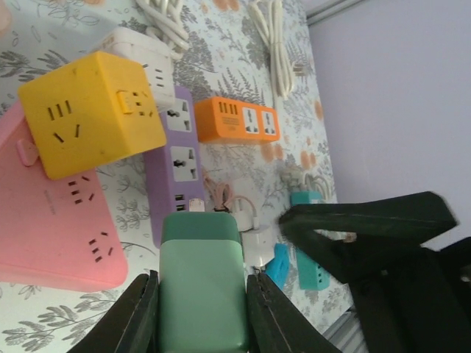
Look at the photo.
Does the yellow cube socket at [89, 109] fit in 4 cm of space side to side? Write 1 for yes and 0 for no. 0
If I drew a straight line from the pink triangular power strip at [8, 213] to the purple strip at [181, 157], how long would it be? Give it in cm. roughly 16.9 cm
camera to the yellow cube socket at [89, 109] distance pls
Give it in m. roughly 0.174 m
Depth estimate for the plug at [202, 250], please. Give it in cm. roughly 10.0 cm
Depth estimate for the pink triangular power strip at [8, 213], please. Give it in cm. roughly 16.6 cm
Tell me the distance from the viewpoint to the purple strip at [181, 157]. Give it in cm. roughly 30.7 cm
